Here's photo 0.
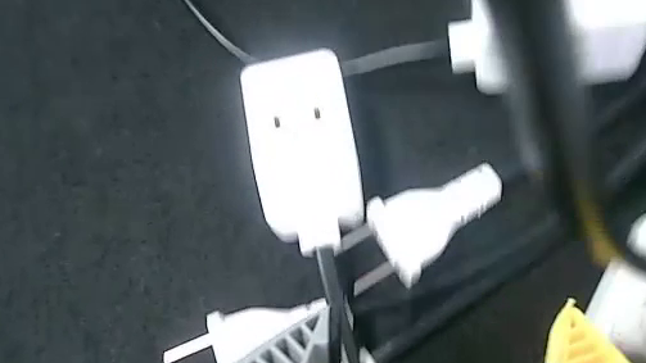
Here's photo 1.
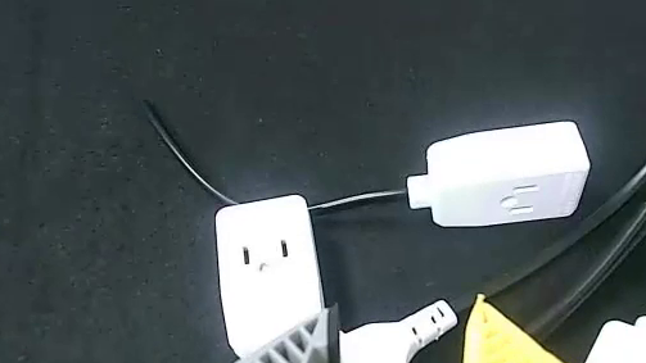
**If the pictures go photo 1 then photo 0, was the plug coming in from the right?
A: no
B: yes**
B: yes

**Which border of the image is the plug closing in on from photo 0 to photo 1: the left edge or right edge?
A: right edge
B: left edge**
A: right edge

